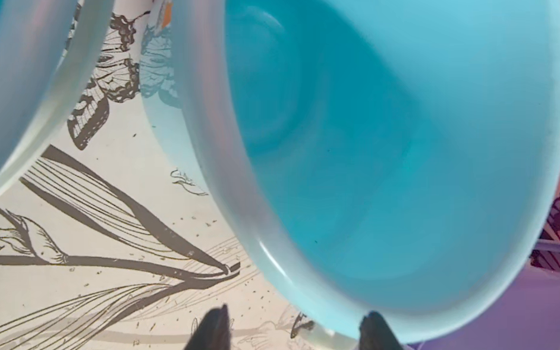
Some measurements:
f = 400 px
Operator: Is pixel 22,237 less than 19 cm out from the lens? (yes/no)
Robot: No
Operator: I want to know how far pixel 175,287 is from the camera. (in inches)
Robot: ~11.9 in
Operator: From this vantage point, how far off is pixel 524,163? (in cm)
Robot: ~20.5 cm
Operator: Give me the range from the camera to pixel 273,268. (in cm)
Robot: ~11.9 cm
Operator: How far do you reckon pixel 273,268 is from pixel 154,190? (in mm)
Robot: ~188 mm
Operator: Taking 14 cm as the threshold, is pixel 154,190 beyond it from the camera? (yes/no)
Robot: Yes
